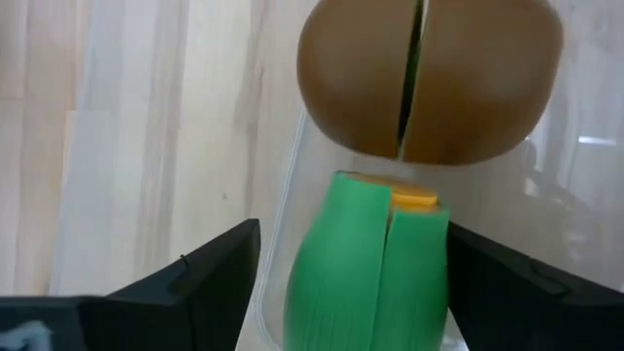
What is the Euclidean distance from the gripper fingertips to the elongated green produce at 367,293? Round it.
3 cm
